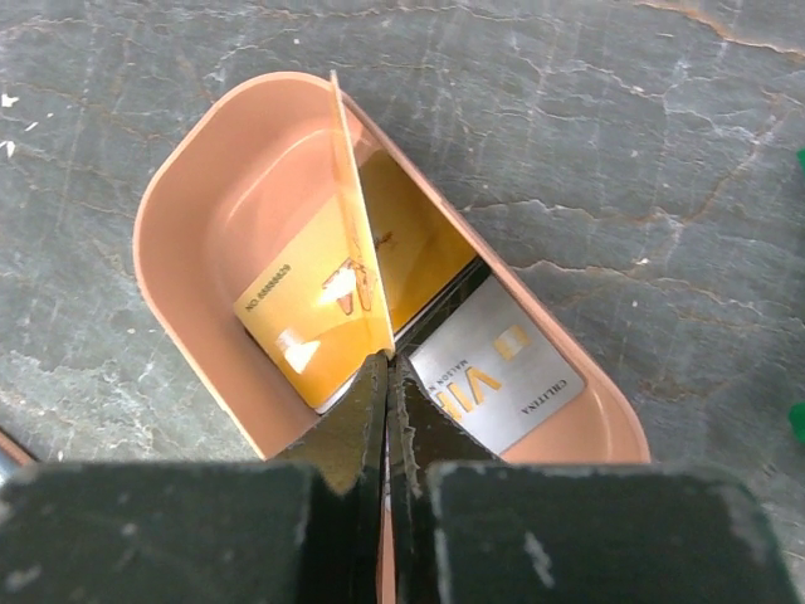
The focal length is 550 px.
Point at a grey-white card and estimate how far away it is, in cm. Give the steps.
Location: (497, 376)
Edges: (446, 318), (537, 424)
Size in the image = √((537 - 446)² + (424 - 318)²) = 140 px
Real size ≈ 4.8 cm
Depth = focal length × real size / size in the image = 550 × 4.8 / 140 = 18.9 cm
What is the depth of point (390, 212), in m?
0.196
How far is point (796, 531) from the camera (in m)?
0.168
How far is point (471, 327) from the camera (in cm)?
19.3
